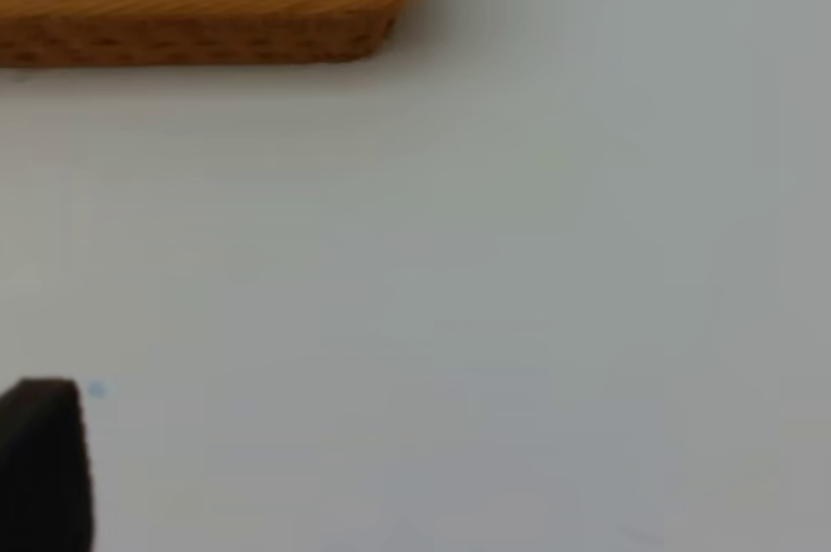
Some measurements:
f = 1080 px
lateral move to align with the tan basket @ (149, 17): 0.128 metres to the left
